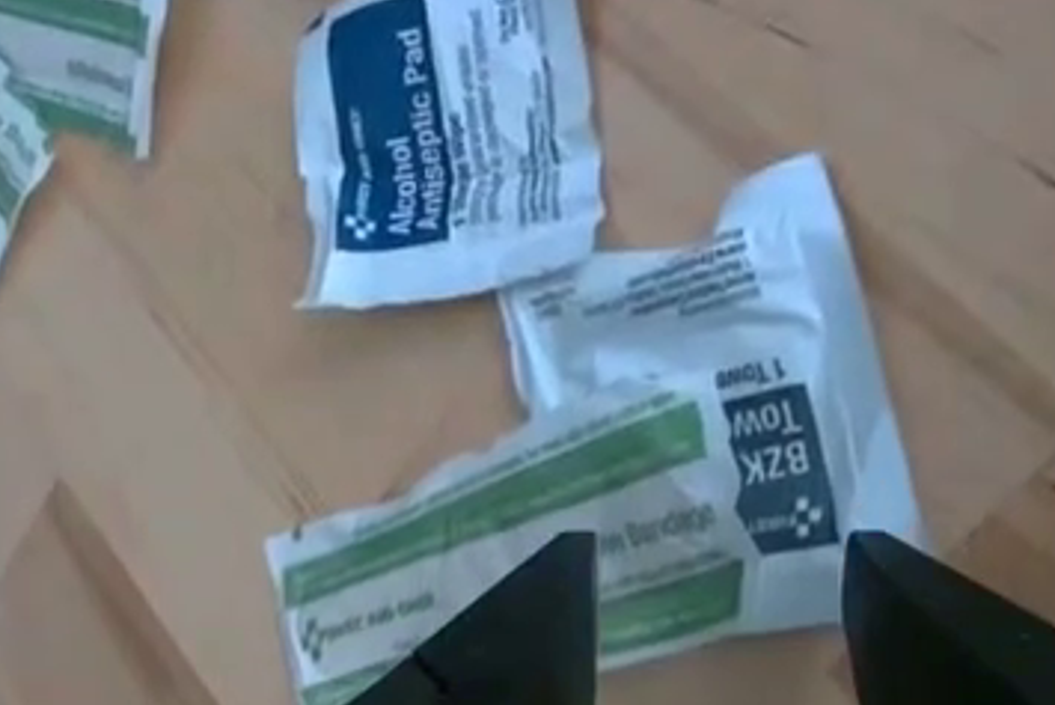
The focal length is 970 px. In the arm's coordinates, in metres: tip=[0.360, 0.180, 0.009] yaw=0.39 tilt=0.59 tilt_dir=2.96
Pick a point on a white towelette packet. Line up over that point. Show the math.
White towelette packet: at (720, 376)
Where the gripper would land: (772, 546)
Error right in the image ≈ -0.007 m
Error up in the image ≈ 0.021 m
Image right, in the arm's axes = (cos(yaw), sin(yaw)) = (cos(0.39), sin(0.39)) = (0.925, 0.380)
Image up, in the arm's axes = (-sin(yaw), cos(yaw)) = (-0.380, 0.925)
Move = error right · image right + error up · image up = -0.007 · (0.925, 0.380) + 0.021 · (-0.380, 0.925) = (-0.014, 0.017) m
Goal = tip + move = (0.360, 0.180) + (-0.014, 0.017) = (0.346, 0.197) m
Length of the move = √((-0.014)² + 0.017²) = 0.022 m
Lined up before the move (within 0.02 m)? 0.022 ≥ 0.02, so no
